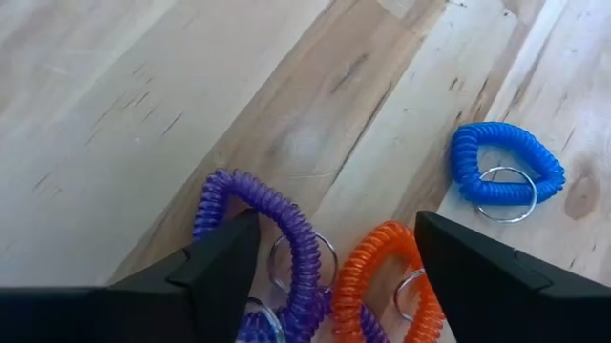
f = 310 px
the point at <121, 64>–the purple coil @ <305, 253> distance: 0.090 metres
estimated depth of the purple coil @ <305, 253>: 0.097 metres
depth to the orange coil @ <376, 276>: 0.118 metres
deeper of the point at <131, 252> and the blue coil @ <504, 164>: the blue coil @ <504, 164>
